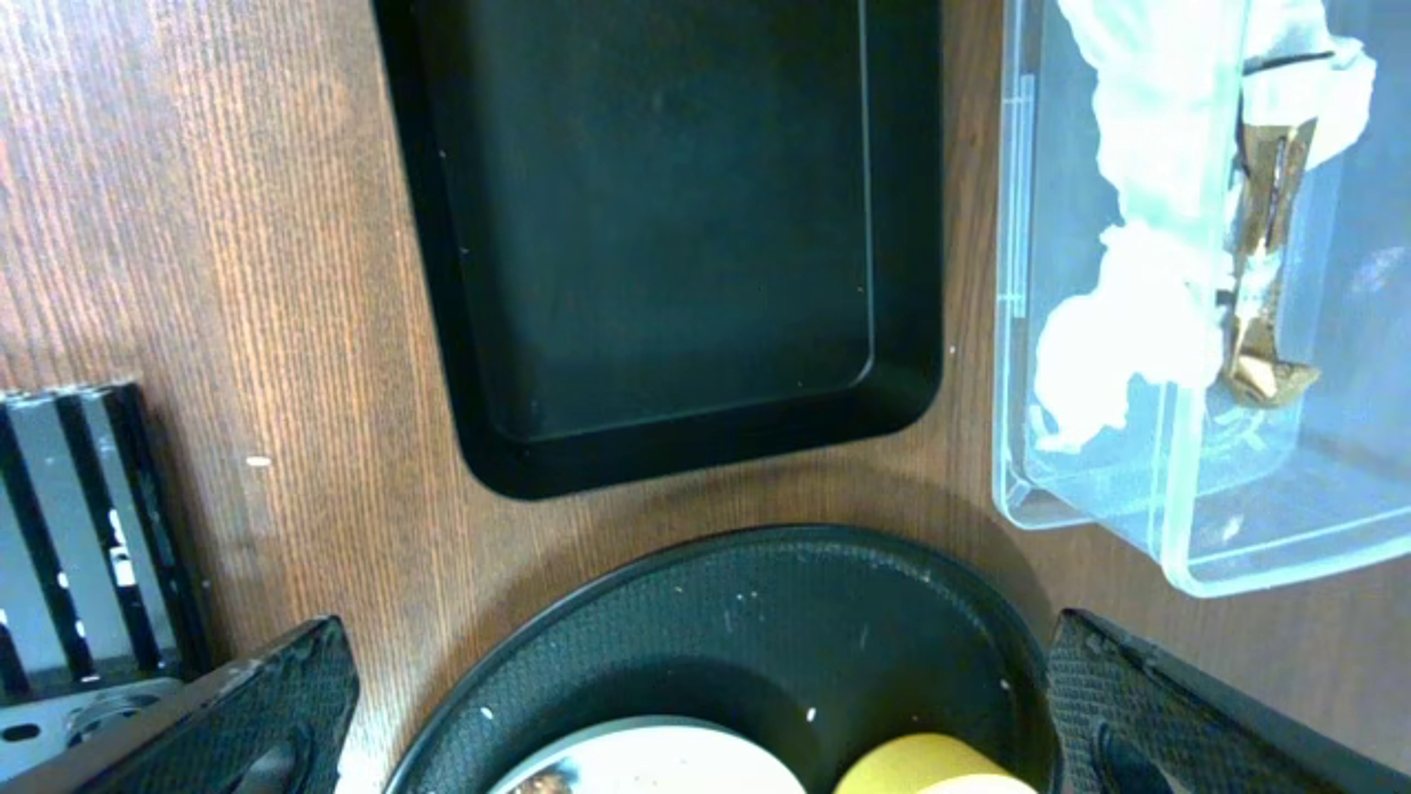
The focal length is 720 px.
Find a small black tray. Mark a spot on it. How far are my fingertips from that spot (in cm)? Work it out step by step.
Where the fingertips would meet: at (701, 653), depth ≈ 9.5 cm
Small black tray: at (673, 151), depth ≈ 27.9 cm
Forward = object depth − fingertip depth = 27.9 − 9.5 = 18.4 cm
Right of the fingertips ≈ -1.3 cm
Down from the fingertips ≈ -13.1 cm
Distance = √(forward² + right² + down²) = √(18.4² + (-1.3)² + (-13.1)²) = 22.6 cm
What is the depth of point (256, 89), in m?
0.24
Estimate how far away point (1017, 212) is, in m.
0.33
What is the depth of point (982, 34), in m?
0.30
